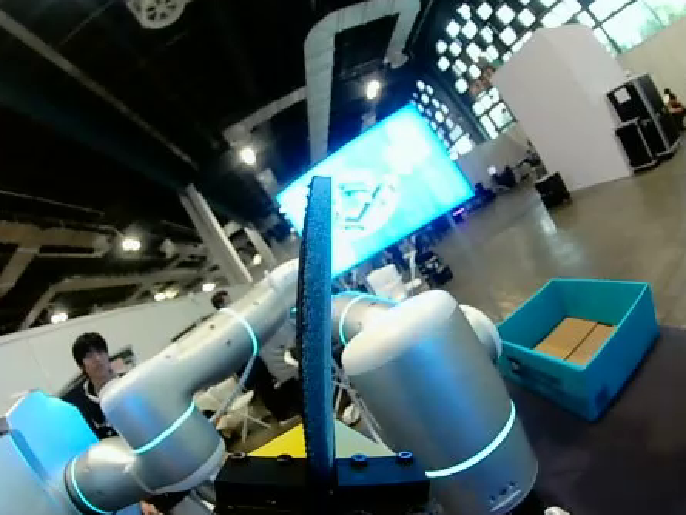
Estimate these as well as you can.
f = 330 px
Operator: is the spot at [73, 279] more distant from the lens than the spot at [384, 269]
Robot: Yes.
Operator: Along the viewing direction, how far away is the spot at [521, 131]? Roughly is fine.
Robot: Close to 5.7 metres.
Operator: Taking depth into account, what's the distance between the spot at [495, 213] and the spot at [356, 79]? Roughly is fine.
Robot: Just about 4.1 metres.
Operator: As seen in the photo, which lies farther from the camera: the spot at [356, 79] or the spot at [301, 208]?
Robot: The spot at [356, 79] is further.
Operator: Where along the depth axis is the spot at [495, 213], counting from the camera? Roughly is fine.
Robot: Its depth is about 6.4 metres.
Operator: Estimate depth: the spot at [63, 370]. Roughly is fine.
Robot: 2.3 metres, roughly.
